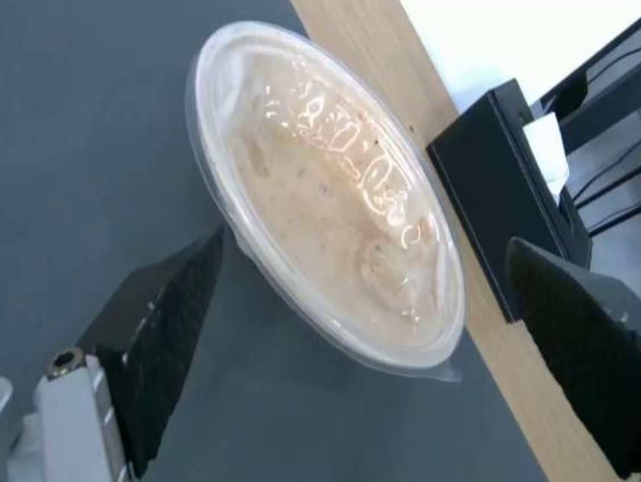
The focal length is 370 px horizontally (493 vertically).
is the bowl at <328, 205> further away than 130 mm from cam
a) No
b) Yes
b) Yes
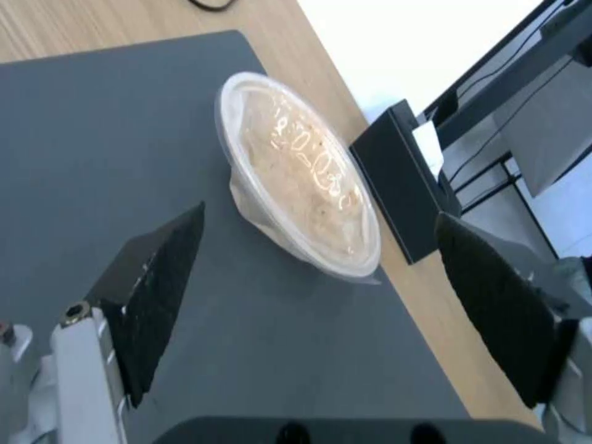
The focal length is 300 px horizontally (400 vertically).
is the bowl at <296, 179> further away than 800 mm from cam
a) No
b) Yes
a) No
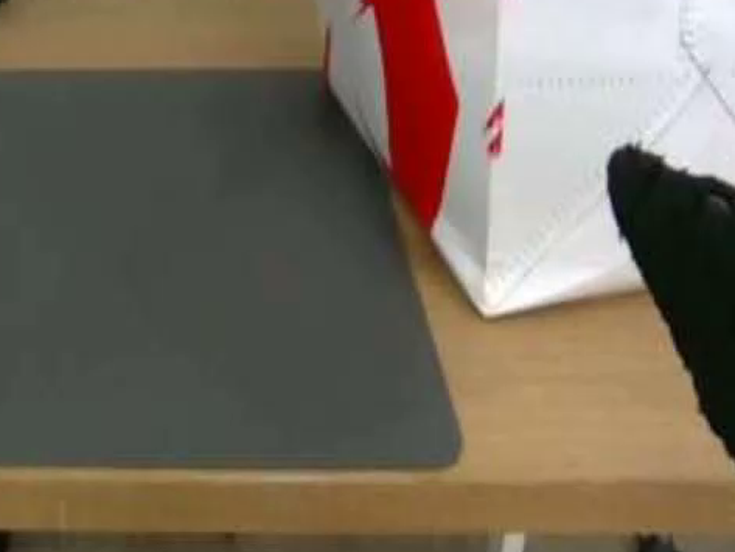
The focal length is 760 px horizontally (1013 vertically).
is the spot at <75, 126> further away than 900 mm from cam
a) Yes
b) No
b) No
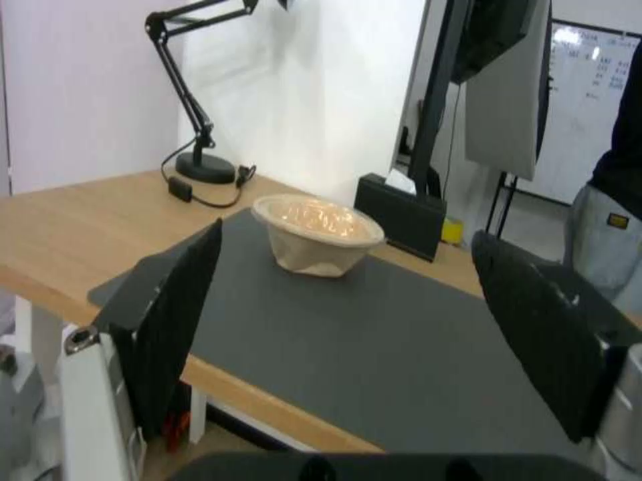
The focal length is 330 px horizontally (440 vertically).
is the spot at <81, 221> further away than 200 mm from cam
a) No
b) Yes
b) Yes
